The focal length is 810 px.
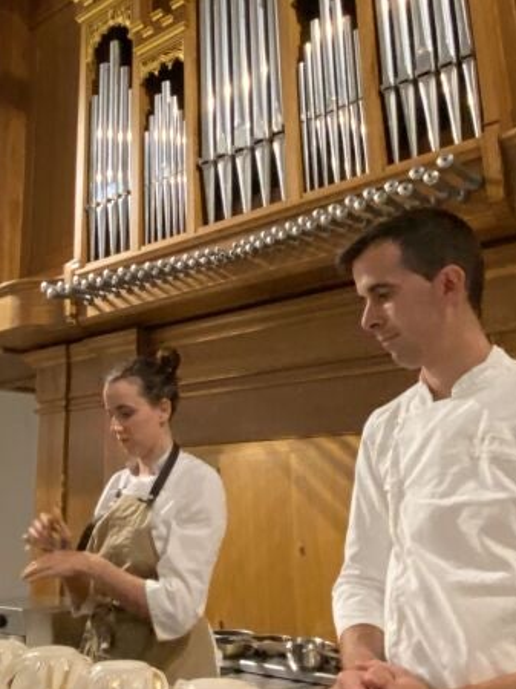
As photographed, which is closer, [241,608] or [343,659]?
[343,659]

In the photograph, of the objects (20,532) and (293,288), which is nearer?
(293,288)

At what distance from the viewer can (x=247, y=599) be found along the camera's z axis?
370 cm

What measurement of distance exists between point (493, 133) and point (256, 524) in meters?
1.97

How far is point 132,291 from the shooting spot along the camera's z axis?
11.9ft

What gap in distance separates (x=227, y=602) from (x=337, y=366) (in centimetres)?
120

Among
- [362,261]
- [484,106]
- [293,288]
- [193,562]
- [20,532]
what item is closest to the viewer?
[362,261]

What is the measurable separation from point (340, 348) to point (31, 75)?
2.81 metres

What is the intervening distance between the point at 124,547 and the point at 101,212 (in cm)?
209

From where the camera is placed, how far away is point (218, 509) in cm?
231

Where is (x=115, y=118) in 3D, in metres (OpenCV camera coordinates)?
(-0.74, -1.17, 4.05)

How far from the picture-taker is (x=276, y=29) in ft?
11.3

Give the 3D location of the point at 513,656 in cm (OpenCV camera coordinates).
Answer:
(46, 56, 161)

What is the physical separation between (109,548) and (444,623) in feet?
3.49

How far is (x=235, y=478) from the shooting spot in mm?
3801

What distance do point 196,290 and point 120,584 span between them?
1.61 meters

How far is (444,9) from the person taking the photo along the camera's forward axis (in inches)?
117

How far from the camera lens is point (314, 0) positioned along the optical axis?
3.48m

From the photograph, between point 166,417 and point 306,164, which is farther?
point 306,164

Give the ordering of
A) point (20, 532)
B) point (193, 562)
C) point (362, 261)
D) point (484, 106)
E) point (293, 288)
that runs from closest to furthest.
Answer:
point (362, 261)
point (193, 562)
point (484, 106)
point (293, 288)
point (20, 532)

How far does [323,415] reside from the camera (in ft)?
11.4

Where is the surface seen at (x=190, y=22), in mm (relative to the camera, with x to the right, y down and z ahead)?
(-324, -1539, 3738)

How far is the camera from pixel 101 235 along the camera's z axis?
3932 millimetres
